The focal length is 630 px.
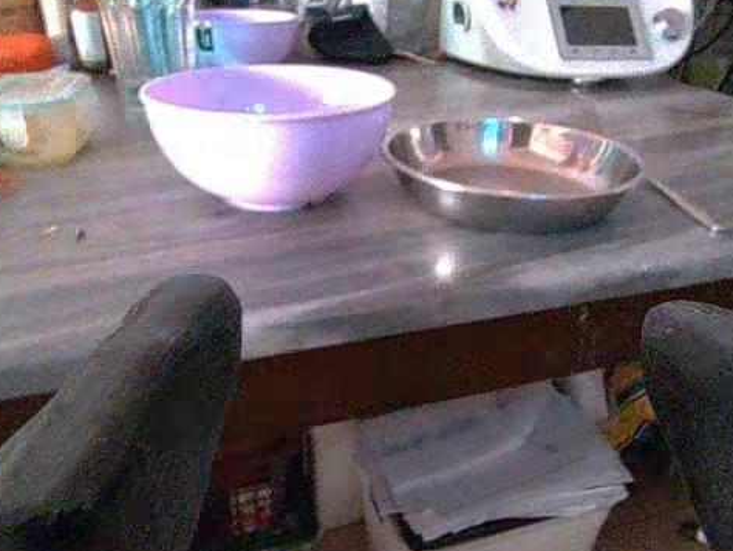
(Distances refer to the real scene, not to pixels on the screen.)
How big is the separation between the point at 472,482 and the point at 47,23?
2.359ft

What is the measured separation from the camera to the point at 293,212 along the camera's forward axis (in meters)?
0.36

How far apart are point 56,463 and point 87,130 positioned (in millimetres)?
443

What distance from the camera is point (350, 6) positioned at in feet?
2.56

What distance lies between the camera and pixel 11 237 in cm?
33.5

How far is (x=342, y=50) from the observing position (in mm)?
782

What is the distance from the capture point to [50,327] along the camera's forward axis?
261 mm

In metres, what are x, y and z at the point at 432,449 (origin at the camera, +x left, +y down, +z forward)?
(-0.086, 0.225, 0.808)

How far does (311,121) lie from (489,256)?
111 millimetres

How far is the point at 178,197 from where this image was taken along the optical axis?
0.38 m

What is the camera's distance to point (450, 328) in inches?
11.47

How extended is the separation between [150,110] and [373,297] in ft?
0.51

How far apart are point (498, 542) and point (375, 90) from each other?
640 millimetres

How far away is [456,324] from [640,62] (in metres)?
0.55

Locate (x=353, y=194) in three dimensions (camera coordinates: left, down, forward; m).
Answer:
(0.007, -0.049, 0.382)

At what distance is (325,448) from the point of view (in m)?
0.88

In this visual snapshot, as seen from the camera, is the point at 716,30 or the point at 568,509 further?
the point at 716,30

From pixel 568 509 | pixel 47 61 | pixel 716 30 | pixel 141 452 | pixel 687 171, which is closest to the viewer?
pixel 141 452

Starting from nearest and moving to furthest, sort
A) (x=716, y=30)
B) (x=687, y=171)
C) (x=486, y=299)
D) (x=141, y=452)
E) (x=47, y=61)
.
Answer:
(x=141, y=452) → (x=486, y=299) → (x=687, y=171) → (x=47, y=61) → (x=716, y=30)

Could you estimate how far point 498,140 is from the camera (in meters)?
0.43

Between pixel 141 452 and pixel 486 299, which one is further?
pixel 486 299

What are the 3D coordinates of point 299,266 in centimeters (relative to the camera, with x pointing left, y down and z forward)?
(3.2, -0.4, 30.6)

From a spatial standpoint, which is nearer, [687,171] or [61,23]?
[687,171]
